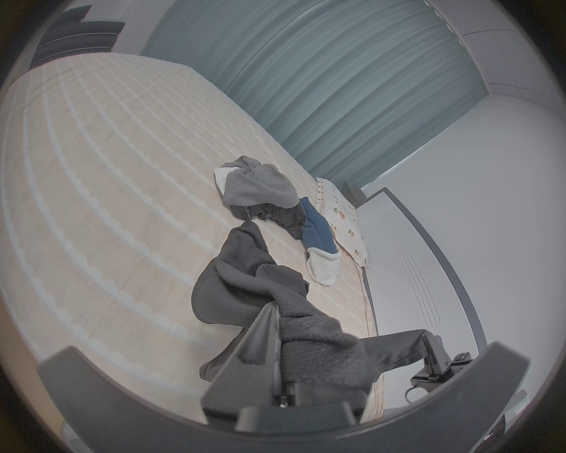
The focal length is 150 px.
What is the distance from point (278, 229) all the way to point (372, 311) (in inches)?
25.07

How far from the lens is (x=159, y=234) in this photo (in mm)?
216

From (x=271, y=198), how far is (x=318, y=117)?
129.1cm

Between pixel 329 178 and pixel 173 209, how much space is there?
1.590 meters

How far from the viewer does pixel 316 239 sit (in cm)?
48.0

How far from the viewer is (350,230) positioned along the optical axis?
798mm

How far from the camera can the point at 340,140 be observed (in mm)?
1303

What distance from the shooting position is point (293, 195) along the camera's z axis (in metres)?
0.409

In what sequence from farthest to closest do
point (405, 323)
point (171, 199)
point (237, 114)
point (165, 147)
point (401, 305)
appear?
1. point (237, 114)
2. point (401, 305)
3. point (405, 323)
4. point (165, 147)
5. point (171, 199)

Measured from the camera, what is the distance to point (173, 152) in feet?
1.035

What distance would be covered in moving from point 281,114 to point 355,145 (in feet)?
2.506

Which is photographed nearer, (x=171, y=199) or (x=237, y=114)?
(x=171, y=199)

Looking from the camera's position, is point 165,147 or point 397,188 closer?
point 165,147

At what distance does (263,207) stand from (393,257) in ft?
2.577

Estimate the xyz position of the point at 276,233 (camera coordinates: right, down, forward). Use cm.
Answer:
(-1.7, 2.1, 46.3)

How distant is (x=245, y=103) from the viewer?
47.53 inches

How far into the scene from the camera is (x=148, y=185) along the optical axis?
0.233 m

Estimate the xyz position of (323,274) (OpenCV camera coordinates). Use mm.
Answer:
(126, 150, 451)

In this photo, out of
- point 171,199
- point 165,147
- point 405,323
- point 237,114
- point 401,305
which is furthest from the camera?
point 237,114

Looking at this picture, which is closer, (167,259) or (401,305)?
(167,259)

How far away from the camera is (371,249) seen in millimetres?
892

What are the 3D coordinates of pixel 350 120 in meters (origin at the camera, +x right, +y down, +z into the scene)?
(0.626, -0.973, 1.167)

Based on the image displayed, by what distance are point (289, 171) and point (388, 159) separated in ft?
3.934
